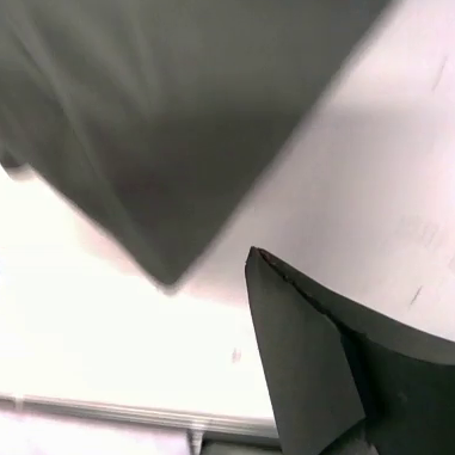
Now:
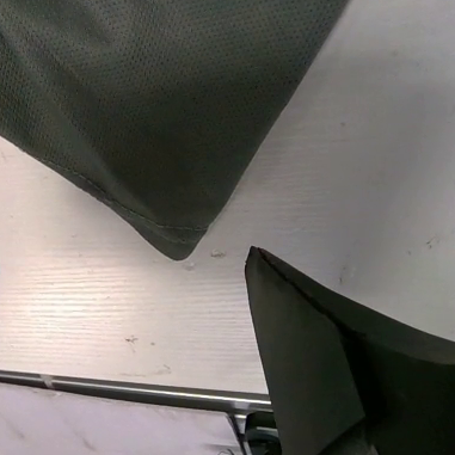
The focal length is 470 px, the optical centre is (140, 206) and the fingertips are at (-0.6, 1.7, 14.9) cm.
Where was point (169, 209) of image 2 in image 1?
[161, 240]
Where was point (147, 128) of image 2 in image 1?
[157, 172]
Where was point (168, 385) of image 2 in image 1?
[136, 405]
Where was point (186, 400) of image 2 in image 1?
[149, 420]
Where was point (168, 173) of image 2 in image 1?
[166, 210]
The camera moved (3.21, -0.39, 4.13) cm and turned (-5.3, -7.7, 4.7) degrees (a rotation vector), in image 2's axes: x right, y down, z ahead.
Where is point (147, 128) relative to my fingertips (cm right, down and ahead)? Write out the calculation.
Same point in image 1: (157, 172)
Lens distortion: small
Corrected for the turn = (157, 172) rotated by (5.3, 7.7, -4.7) degrees = (217, 123)
Disparity in x = 217 - 147 = 70 px
Pixels from centre = 217 - 140 = 77 px
Depth = (focal length * move right - pixels from centre * move ahead) / disparity = (470 * 3.21 - 77 * 4.13) / 70 = (1508.7 - 318.01) / 70 = 1190.69 / 70 = 17.0 cm
Right of the camera = (x - centre x) * depth / focal length = (147 - 140) * 17.0 / 470 = 0.3 cm
Down from the camera = (y - centre y) * depth / focal length = (128 - 206) * 17.0 / 470 = -2.8 cm
Offset = (right, down, depth) - fingertips = (0.3, -2.8, 17.0) - (-0.6, 1.7, 14.9) = (0.9, -4.5, 2.1) cm
Would the fingertips close on that exact spot? no
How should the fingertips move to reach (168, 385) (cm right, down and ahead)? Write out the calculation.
Same point in image 1: (136, 405)
Lens distortion: small
Corrected for the turn = (136, 405) rotated by (5.3, 7.7, -4.7) degrees = (213, 354)
Disparity in x = 213 - 168 = 45 px
Pixels from centre = 213 - 140 = 73 px
Depth = (focal length * move right - pixels from centre * move ahead) / disparity = (470 * 3.21 - 73 * 4.13) / 45 = (1508.7 - 301.49) / 45 = 1207.21 / 45 = 26.8 cm
Right of the camera = (x - centre x) * depth / focal length = (168 - 140) * 26.8 / 470 = 1.6 cm
Down from the camera = (y - centre y) * depth / focal length = (385 - 206) * 26.8 / 470 = 10.2 cm
Offset = (right, down, depth) - fingertips = (1.6, 10.2, 26.8) - (-0.6, 1.7, 14.9) = (2.2, 8.5, 11.9) cm
Would the fingertips close on that exact spot? no
